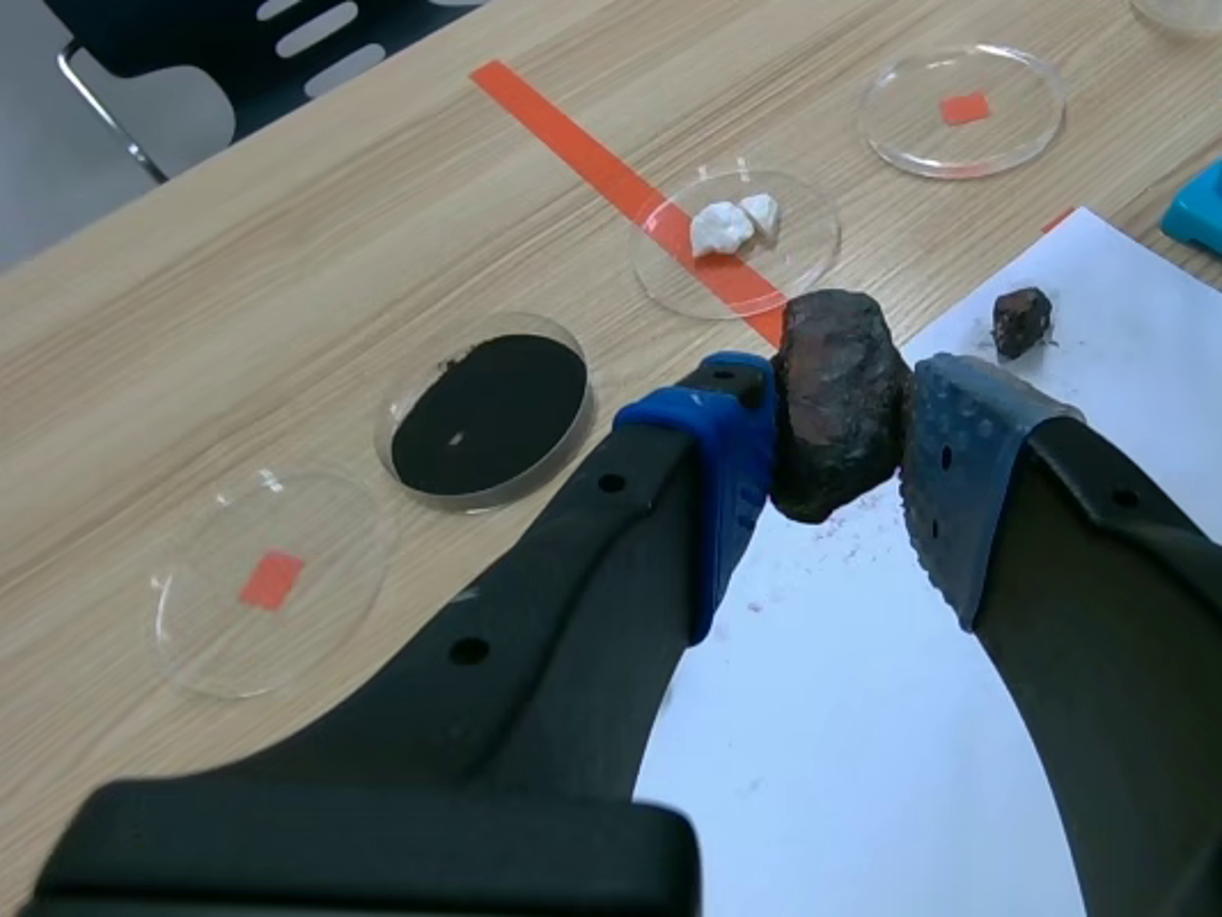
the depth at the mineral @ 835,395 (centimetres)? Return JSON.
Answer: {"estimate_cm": 13.4}
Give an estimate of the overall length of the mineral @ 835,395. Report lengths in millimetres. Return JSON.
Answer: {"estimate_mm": 34}
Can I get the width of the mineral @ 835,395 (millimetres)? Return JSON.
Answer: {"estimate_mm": 19}
